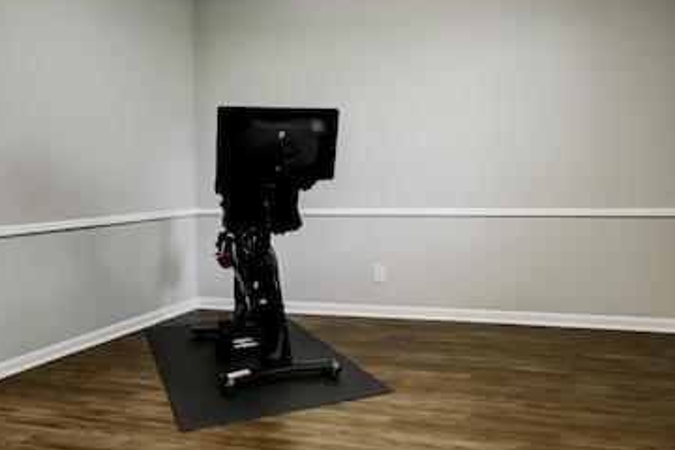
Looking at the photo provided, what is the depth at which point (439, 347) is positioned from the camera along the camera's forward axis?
346cm

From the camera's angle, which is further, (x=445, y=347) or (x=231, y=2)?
(x=231, y=2)

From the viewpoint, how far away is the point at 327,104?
4246 millimetres

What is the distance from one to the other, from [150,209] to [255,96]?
111 centimetres

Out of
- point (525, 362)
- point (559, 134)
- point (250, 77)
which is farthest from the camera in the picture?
point (250, 77)

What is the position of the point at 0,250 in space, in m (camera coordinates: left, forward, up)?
(1.71, 3.16, -0.12)

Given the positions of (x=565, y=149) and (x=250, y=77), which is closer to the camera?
(x=565, y=149)

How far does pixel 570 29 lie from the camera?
3.64m

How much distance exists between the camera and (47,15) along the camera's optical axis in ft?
10.9

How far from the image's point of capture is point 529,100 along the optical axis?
377 centimetres

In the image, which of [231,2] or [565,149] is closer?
[565,149]

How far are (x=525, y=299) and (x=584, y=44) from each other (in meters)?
1.73

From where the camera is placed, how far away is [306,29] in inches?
167

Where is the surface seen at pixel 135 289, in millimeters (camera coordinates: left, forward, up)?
(1348, 4128, -421)

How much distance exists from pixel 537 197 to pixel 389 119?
45.6 inches

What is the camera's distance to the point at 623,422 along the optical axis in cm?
234

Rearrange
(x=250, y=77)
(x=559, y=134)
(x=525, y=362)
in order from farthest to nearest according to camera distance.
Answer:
(x=250, y=77) > (x=559, y=134) > (x=525, y=362)

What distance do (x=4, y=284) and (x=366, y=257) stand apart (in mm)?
2201

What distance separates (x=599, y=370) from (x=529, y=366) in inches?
13.5

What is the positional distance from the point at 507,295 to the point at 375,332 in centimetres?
93

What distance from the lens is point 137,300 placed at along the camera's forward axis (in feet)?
13.6

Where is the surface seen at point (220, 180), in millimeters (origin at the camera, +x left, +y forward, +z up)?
(546, 2805, 216)

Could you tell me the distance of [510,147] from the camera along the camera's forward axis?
12.6ft
